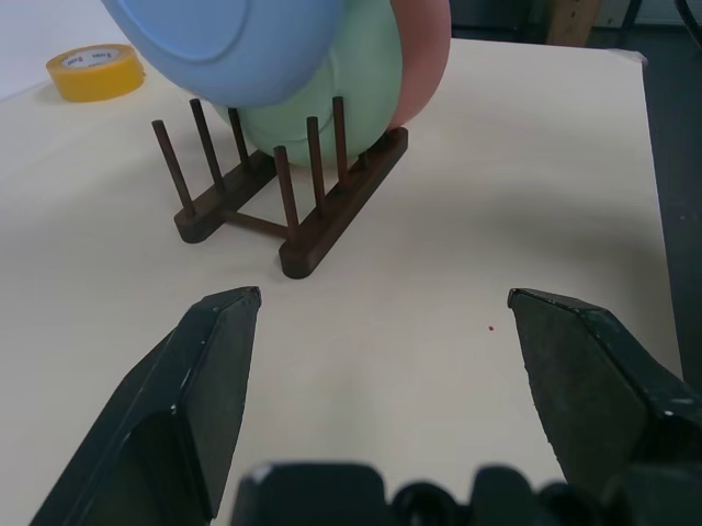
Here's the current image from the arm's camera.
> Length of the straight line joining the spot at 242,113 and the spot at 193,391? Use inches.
12.7
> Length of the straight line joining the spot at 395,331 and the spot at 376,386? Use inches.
1.6
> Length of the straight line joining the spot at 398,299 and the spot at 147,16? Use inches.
8.5
